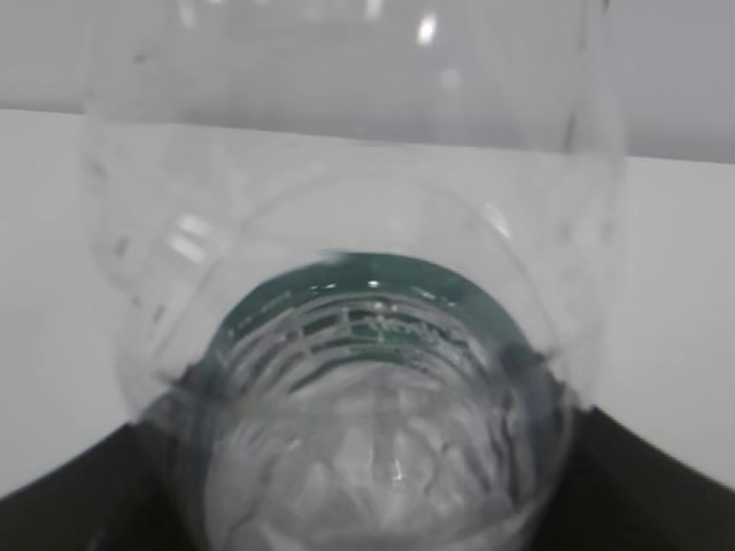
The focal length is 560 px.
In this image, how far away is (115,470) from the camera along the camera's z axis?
0.07 meters

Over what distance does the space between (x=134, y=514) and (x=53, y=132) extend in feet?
1.19

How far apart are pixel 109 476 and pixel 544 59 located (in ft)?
1.11

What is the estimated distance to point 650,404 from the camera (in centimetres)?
18.4

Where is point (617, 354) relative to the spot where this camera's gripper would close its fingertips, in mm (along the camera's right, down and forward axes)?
(89, 10, 81)

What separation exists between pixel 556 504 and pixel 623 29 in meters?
0.29

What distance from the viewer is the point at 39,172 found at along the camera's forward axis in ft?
1.06

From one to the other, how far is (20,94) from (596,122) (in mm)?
390

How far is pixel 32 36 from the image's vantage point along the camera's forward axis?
1.219 ft

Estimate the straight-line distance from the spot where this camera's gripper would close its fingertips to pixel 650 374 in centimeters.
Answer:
12.2

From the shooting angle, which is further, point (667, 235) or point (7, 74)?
point (7, 74)

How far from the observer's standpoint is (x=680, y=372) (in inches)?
7.62

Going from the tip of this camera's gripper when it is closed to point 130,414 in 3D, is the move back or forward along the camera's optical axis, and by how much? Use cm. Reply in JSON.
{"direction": "forward", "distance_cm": 6.8}

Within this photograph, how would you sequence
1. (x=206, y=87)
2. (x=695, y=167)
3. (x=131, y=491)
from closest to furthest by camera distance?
(x=131, y=491)
(x=695, y=167)
(x=206, y=87)

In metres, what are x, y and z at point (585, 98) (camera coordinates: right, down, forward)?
(0.130, -0.095, 0.343)

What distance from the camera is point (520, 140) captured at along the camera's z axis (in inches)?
14.15

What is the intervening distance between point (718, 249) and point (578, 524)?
21.7 centimetres

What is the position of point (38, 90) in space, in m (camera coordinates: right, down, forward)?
(-0.231, -0.115, 0.395)

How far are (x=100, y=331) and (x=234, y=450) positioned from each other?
0.14 metres

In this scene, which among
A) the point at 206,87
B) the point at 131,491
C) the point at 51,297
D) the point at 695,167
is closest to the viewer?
the point at 131,491

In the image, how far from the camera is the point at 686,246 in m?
0.25

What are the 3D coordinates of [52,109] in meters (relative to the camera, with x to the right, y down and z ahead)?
(-0.224, -0.103, 0.402)

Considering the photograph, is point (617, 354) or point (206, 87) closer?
point (617, 354)

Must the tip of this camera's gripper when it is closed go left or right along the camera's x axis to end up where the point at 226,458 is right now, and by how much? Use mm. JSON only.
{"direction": "left", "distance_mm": 25}

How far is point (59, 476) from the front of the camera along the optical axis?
73 mm

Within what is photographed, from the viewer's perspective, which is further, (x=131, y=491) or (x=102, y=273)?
(x=102, y=273)

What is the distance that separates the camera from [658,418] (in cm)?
18.0
